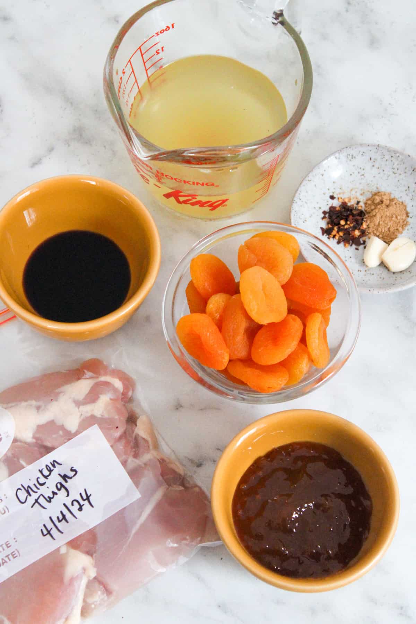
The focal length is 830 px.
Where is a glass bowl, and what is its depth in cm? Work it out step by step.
Pixel: (227, 252)
Opposite edges: (162, 305), (358, 316)
Span in pixels = sqrt((358 - 162)^2 + (316 - 305)^2) = 196 px
Physical span ≈ 12.2 cm
Distance from the camera = focal length * physical span / span in pixels = 830 * 12.2 / 196 = 51.7 cm
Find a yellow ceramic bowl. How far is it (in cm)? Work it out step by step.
Pixel: (325, 435)
Opposite edges: (222, 454), (396, 521)
Span in pixels = sqrt((396 - 222)^2 + (521 - 454)^2) = 186 px
Physical span ≈ 10.6 cm
Distance from the camera = focal length * physical span / span in pixels = 830 * 10.6 / 186 = 47.3 cm
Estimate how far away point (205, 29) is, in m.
0.52
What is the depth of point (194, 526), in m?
0.50
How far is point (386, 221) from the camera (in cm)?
53.8
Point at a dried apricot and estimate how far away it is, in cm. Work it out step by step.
Pixel: (238, 329)
Opposite edges: (234, 294), (241, 358)
Span in pixels = sqrt((241 - 234)^2 + (358 - 294)^2) = 64 px
Physical span ≈ 3.7 cm
Distance from the camera = focal length * physical span / span in pixels = 830 * 3.7 / 64 = 48.0 cm
